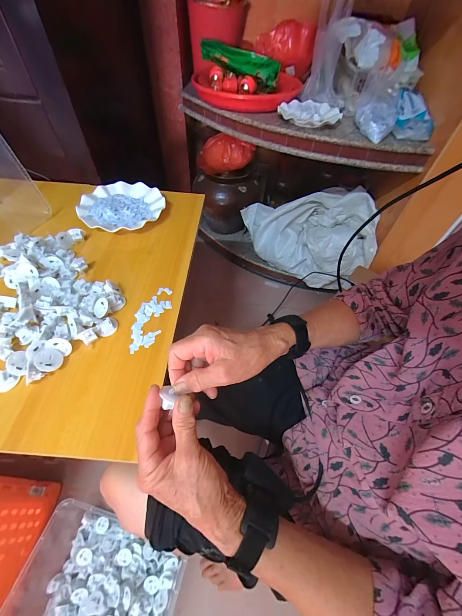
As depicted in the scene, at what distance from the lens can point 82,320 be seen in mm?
396

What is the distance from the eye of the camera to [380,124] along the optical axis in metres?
0.677

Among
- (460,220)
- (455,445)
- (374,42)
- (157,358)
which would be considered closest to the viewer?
(455,445)

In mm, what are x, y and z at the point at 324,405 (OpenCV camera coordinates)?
(134, 141, 371)

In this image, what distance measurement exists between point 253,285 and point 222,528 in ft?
3.372

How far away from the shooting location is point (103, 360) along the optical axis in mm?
376

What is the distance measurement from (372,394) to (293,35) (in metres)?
1.065

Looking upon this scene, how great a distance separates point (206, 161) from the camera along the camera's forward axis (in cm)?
101.4

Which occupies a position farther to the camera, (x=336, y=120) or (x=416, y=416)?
(x=336, y=120)

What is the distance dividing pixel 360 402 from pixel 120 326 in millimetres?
364

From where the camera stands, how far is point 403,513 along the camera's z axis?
20.7 centimetres

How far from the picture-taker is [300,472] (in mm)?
364

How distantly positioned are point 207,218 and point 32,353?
0.934 meters

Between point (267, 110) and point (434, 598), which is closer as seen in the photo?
point (434, 598)

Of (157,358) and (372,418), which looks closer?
(372,418)

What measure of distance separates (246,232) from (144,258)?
32.13 inches

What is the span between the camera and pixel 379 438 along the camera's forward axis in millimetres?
275

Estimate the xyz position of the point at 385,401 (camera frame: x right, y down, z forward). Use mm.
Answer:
(176, 107, 293)

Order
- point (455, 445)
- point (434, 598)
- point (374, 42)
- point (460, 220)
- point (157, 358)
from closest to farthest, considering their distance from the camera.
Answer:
point (455, 445)
point (434, 598)
point (157, 358)
point (374, 42)
point (460, 220)

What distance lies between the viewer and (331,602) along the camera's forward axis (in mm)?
230

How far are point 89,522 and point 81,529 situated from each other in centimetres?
2.2

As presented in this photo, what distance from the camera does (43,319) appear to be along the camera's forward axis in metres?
0.401

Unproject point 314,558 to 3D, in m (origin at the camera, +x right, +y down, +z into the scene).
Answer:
(0.080, 0.241, 0.247)
